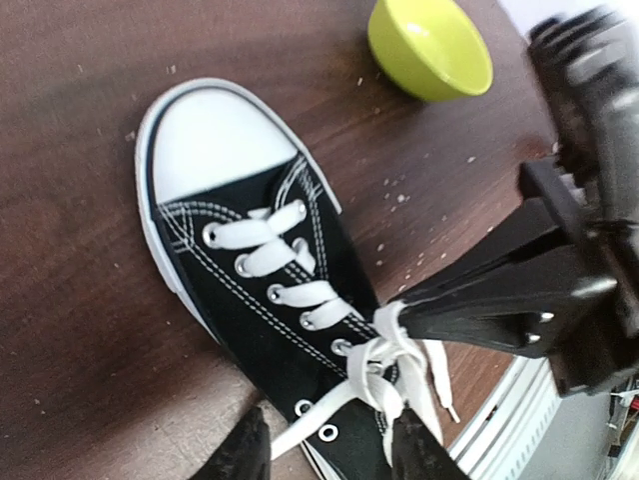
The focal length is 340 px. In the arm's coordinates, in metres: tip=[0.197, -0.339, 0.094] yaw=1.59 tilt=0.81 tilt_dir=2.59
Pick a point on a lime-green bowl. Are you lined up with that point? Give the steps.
Lime-green bowl: at (426, 45)
Where the gripper would land, going straight down: (276, 396)
Gap right in the picture: about 0.123 m
Gap up in the picture: about 0.263 m
Picture right, in the arm's axes = (cos(yaw), sin(yaw)) = (cos(1.59), sin(1.59)) = (-0.019, 1.000)
Picture up, in the arm's axes = (-sin(yaw), cos(yaw)) = (-1.000, -0.019)
Move = gap right * picture right + gap up * picture up = 0.123 * (-0.019, 1.000) + 0.263 * (-1.000, -0.019) = (-0.265, 0.118) m
Goal = tip + move = (0.197, -0.339) + (-0.265, 0.118) = (-0.068, -0.221) m
Length of the move = sqrt((-0.265)^2 + 0.118^2) = 0.290 m
Lined up (within 0.02 m)? 0.290 >= 0.02, so no
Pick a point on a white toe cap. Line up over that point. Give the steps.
White toe cap: at (216, 140)
Where the gripper would land, going straight down: (276, 396)
Gap right in the picture: about -0.036 m
Gap up in the picture: about 0.103 m
Picture right, in the arm's axes = (cos(yaw), sin(yaw)) = (cos(1.59), sin(1.59)) = (-0.019, 1.000)
Picture up, in the arm's axes = (-sin(yaw), cos(yaw)) = (-1.000, -0.019)
Move = gap right * picture right + gap up * picture up = -0.036 * (-0.019, 1.000) + 0.103 * (-1.000, -0.019) = (-0.102, -0.038) m
Goal = tip + move = (0.197, -0.339) + (-0.102, -0.038) = (0.095, -0.377) m
Length of the move = sqrt((-0.102)^2 + (-0.038)^2) = 0.109 m
Lined up already (within 0.02 m)? 0.109 >= 0.02, so no
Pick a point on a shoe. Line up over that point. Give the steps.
Shoe: at (247, 239)
Where the gripper would land, going straight down: (276, 396)
Gap right in the picture: about -0.020 m
Gap up in the picture: about 0.062 m
Picture right, in the arm's axes = (cos(yaw), sin(yaw)) = (cos(1.59), sin(1.59)) = (-0.019, 1.000)
Picture up, in the arm's axes = (-sin(yaw), cos(yaw)) = (-1.000, -0.019)
Move = gap right * picture right + gap up * picture up = -0.020 * (-0.019, 1.000) + 0.062 * (-1.000, -0.019) = (-0.062, -0.021) m
Goal = tip + move = (0.197, -0.339) + (-0.062, -0.021) = (0.135, -0.360) m
Length of the move = sqrt((-0.062)^2 + (-0.021)^2) = 0.065 m
Lined up already (within 0.02 m)? 0.065 >= 0.02, so no
